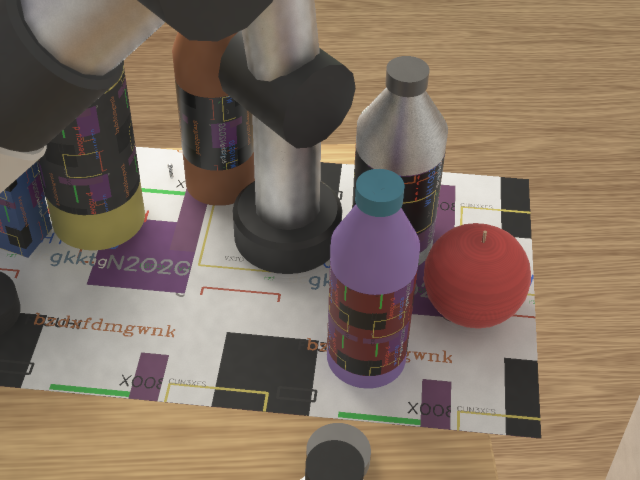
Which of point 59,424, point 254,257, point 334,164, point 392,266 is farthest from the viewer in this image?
point 334,164

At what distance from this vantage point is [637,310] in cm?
192.7

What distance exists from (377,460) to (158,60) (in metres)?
1.84

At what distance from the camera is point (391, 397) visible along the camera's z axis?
0.75 metres

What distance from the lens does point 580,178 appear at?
2.17 metres

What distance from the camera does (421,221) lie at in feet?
2.63

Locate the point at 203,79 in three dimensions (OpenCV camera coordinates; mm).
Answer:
(-87, -120, 788)

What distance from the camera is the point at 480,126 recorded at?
2.28 metres

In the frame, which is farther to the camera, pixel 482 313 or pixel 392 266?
pixel 482 313

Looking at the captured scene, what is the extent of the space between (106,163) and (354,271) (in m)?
0.23

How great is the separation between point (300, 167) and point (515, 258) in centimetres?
16.9

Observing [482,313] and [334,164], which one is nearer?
[482,313]

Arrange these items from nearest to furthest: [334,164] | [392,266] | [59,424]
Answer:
[392,266], [59,424], [334,164]

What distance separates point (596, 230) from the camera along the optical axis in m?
2.07

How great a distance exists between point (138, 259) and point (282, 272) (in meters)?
0.12

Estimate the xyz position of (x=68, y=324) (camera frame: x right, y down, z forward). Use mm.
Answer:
(-189, 64, 793)

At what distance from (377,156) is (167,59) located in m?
1.75

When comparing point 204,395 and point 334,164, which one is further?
point 334,164

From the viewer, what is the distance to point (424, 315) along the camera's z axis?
2.641 feet

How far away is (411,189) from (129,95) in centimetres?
165.6

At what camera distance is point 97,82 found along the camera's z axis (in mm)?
454

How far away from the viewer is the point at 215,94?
0.80 m

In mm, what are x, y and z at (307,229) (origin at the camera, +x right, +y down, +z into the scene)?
(-10, -8, 817)
